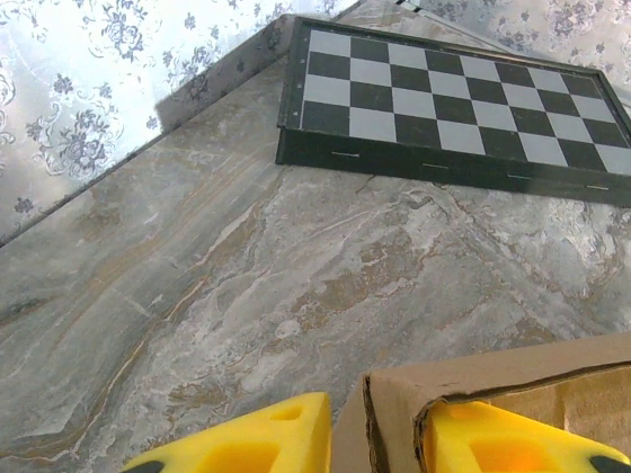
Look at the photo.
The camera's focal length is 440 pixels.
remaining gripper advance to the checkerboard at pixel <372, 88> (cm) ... 36.5
